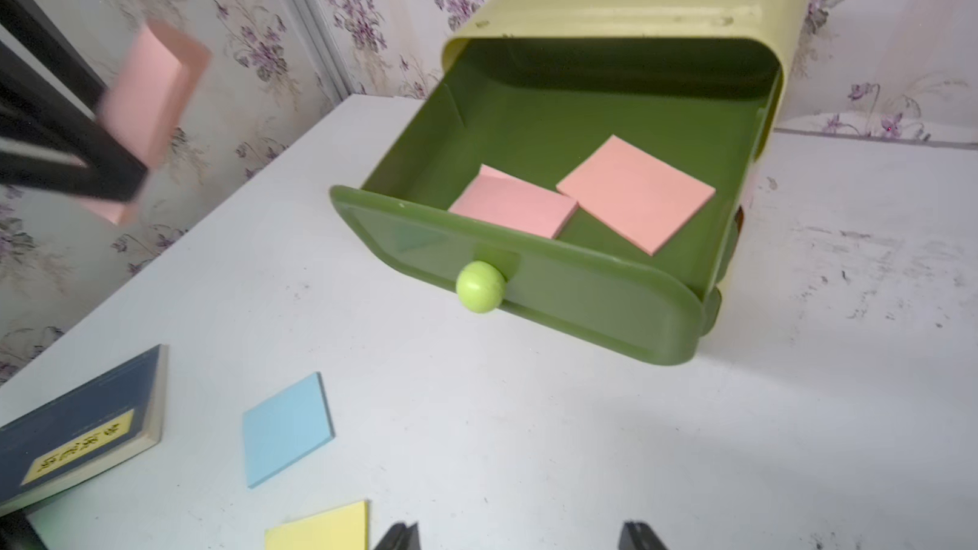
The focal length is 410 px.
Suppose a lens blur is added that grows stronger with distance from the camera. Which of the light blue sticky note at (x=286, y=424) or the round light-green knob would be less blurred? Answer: The round light-green knob.
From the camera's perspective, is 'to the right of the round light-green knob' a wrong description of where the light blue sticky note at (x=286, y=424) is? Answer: Yes.
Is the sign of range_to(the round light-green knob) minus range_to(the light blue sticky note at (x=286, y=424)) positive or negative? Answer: Negative.
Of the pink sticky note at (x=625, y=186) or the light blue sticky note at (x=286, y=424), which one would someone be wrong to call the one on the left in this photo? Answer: The pink sticky note.
